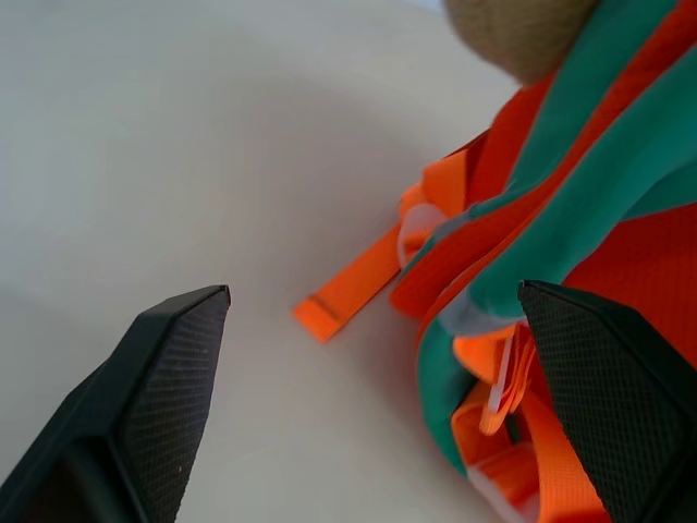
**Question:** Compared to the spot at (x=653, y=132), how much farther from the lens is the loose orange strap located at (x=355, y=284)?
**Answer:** 146 mm.

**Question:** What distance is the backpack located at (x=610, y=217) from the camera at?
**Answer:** 98 mm.

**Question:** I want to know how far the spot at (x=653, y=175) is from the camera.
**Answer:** 94 mm.

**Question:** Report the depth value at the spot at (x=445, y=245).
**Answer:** 145 mm.

